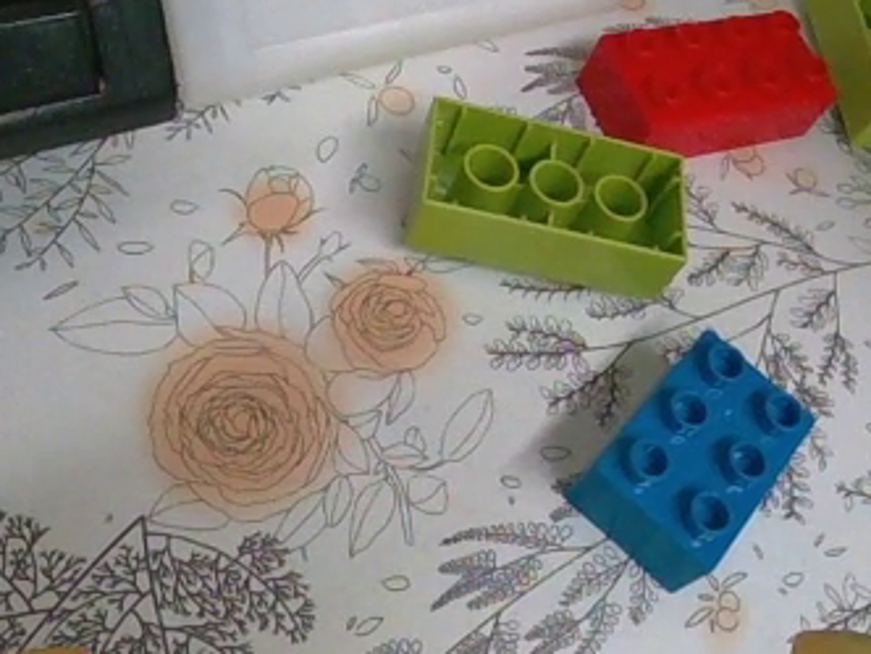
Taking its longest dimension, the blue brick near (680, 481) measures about 5 cm.
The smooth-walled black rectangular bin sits 20 cm from the camera.
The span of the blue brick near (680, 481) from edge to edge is 3 cm.
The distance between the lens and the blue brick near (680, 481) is 21 cm.
